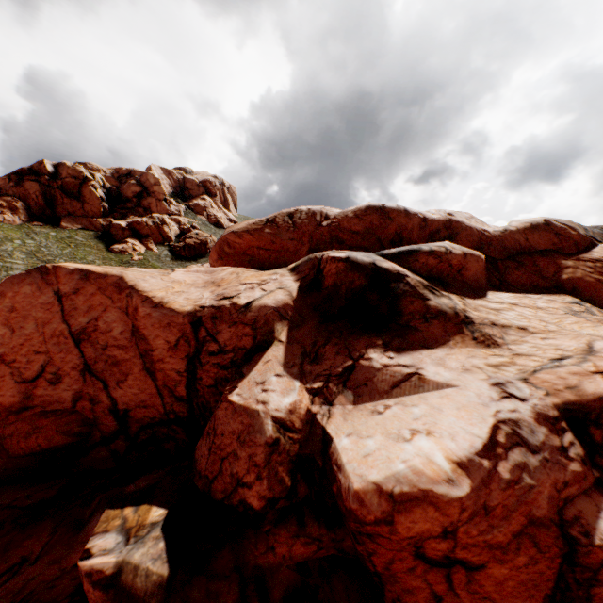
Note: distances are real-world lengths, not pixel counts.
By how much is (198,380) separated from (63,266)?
35.3 ft

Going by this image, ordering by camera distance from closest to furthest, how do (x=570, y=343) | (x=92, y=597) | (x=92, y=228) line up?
(x=92, y=597)
(x=570, y=343)
(x=92, y=228)

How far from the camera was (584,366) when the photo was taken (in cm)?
1056

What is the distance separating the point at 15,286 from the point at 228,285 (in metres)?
11.7

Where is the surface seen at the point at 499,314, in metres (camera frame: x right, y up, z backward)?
(10.08, -0.65, -15.33)

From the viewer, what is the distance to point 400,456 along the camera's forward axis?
8.72 meters

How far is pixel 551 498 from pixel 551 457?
1035mm

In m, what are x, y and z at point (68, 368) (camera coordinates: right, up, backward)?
(-12.83, -3.71, -16.59)

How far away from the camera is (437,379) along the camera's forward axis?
11.8 meters

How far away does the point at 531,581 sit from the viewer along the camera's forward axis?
299 inches

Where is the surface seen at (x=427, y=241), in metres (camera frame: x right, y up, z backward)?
(9.16, 4.36, -21.95)

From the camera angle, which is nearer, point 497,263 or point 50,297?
point 50,297

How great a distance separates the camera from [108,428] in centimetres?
1658

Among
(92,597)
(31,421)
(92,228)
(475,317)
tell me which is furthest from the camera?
(92,228)

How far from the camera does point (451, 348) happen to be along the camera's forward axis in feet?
44.9

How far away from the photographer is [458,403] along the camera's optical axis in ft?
33.8

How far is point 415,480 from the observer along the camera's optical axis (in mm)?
7977

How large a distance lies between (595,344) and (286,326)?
508 inches

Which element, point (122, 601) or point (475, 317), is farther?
point (475, 317)

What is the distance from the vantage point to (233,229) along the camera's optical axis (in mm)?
27141

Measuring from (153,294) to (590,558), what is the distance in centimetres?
1900

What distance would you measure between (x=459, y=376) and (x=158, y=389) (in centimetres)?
1459

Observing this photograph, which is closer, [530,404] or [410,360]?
[530,404]
